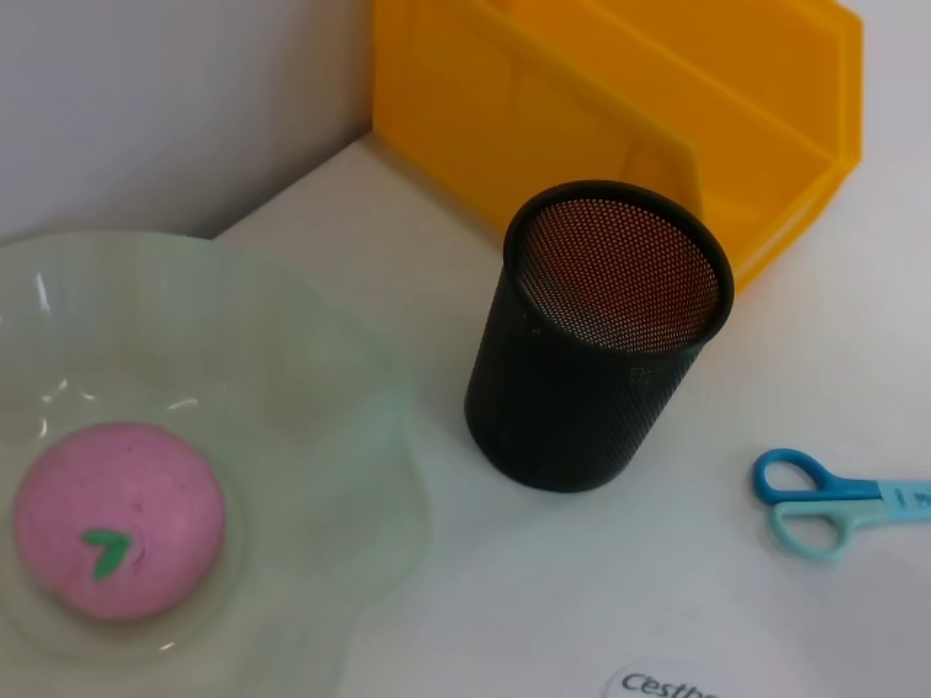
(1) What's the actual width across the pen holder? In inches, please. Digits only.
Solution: 3.1
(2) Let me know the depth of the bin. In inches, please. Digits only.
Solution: 13.9
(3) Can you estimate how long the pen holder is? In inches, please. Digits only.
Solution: 5.0
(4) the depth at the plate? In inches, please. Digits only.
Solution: 13.9
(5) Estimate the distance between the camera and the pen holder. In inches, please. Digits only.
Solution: 11.5
